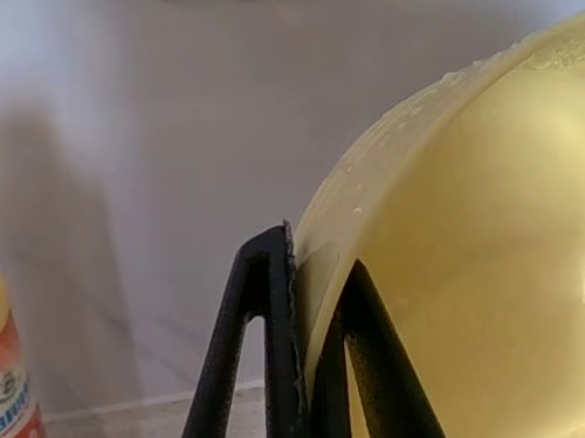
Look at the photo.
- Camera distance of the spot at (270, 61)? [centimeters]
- Close to 36.8 cm.
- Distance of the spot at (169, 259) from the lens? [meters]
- It's 0.396 m away.
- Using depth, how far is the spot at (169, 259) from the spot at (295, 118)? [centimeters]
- My estimate is 9.8 cm.
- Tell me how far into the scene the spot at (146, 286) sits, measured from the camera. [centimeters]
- It's about 39.8 cm away.
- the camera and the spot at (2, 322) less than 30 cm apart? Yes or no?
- Yes.
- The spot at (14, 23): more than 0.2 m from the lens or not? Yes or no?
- Yes.
